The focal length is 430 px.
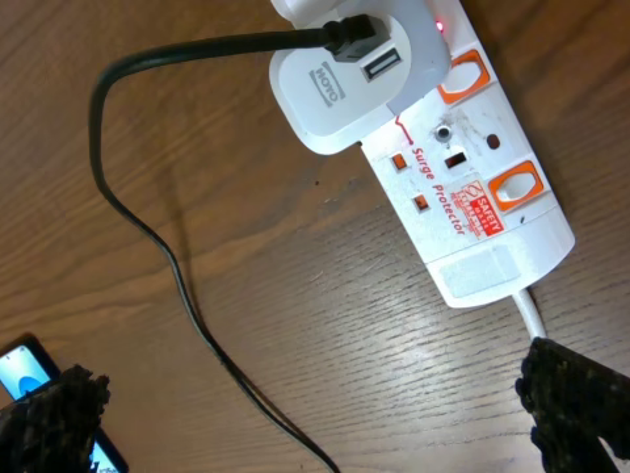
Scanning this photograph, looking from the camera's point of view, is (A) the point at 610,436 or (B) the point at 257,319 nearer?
(A) the point at 610,436

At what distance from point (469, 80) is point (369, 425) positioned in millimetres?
224

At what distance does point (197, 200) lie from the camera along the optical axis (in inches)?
10.74

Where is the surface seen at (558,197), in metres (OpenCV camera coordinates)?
(0.120, -0.019, 0.215)

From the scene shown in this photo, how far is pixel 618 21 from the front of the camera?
0.186m

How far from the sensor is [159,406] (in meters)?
0.350

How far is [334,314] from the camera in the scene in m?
0.272

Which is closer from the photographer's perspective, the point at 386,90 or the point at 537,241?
the point at 386,90

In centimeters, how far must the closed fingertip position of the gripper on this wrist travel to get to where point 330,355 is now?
19.4

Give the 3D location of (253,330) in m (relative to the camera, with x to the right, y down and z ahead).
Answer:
(-0.043, 0.065, 0.294)

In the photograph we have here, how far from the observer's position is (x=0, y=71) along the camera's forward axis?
11.19 inches

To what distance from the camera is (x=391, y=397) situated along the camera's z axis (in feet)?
0.919

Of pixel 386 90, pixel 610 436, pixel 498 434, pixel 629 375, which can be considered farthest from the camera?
pixel 498 434

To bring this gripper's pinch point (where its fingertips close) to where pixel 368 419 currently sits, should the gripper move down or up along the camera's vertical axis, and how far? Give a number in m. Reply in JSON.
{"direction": "down", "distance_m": 0.090}

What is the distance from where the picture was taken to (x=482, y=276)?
0.695 ft

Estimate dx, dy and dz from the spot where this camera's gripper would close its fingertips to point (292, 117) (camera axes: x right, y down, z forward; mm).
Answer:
(-5, -85, 86)

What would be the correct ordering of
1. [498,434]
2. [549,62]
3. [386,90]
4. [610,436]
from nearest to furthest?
[610,436] → [386,90] → [549,62] → [498,434]

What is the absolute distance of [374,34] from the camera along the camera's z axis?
13.9 centimetres

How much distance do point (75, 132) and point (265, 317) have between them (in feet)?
0.598

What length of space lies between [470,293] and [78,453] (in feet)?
0.603

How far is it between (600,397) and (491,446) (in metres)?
0.232

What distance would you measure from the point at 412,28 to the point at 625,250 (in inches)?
6.10

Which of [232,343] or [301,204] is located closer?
[301,204]

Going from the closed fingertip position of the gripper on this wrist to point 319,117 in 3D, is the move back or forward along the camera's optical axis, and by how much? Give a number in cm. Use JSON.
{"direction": "forward", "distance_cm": 8.0}

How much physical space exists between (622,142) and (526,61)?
0.057 metres

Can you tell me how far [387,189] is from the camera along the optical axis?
0.695ft

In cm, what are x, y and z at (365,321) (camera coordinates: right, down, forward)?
(3.1, 5.3, 26.7)
